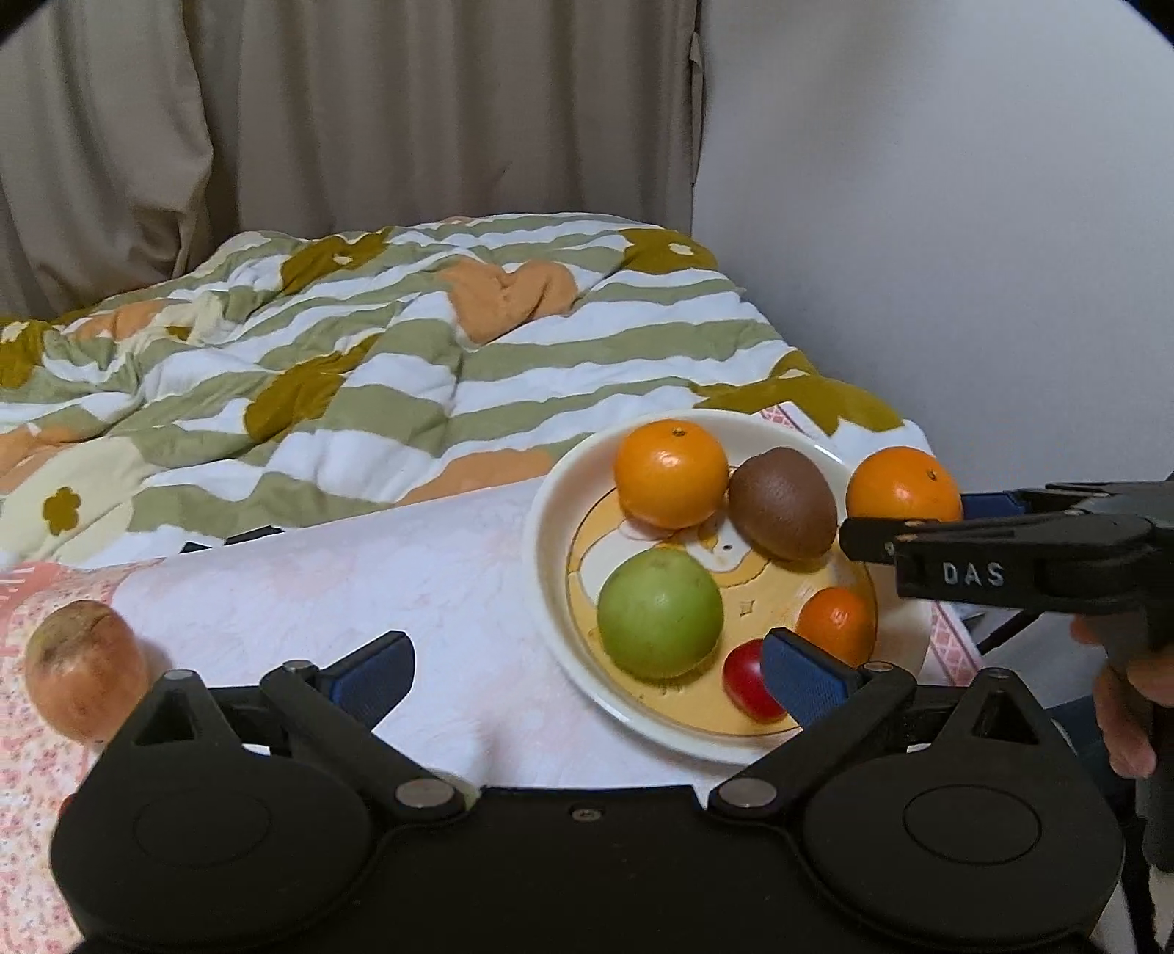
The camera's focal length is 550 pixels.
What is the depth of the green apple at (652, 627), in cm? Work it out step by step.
Physical size ~ 5.4 cm
Edge pixels: (613, 664), (710, 573)
Size in the image = sqrt((710 - 613)**2 + (664 - 573)**2) = 133 px
Depth = focal length * physical size / size in the image = 550 * 5.4 / 133 = 22.3 cm
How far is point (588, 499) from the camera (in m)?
0.283
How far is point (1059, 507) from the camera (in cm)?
17.5
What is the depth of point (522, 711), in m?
0.222
